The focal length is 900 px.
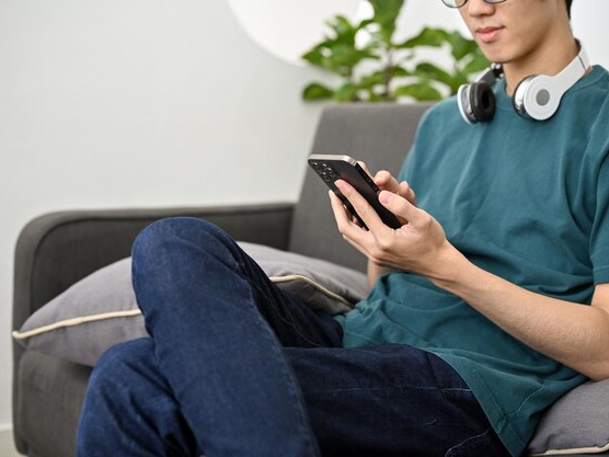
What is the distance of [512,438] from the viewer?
1104mm

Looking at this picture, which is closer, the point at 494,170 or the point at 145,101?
the point at 494,170

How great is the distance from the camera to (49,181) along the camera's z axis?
237 centimetres

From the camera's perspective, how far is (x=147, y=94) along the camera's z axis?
99.2 inches

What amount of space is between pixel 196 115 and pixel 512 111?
139 cm

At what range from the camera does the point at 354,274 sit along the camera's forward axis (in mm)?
1675

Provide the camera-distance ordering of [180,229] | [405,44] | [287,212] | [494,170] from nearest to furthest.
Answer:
[180,229]
[494,170]
[287,212]
[405,44]

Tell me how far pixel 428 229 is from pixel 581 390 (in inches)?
11.3

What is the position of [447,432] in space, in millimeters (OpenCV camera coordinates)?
(172, 245, 1079)

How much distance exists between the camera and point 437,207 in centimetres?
143

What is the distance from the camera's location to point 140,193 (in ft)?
8.35

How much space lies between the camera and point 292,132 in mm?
2803

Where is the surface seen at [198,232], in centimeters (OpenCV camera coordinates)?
(-12, 1, 106)

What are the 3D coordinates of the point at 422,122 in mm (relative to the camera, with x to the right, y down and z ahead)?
(206, -186, 1573)

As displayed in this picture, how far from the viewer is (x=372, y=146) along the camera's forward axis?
1937 millimetres

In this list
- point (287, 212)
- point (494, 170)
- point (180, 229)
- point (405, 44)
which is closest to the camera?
point (180, 229)

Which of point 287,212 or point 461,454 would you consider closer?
point 461,454

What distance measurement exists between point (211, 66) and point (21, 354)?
1.11 meters

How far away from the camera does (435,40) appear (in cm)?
253

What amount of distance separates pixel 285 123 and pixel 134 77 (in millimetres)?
514

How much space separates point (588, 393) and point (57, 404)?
0.99 metres

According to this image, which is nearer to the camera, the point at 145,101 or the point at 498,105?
the point at 498,105

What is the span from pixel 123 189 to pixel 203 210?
0.59 metres
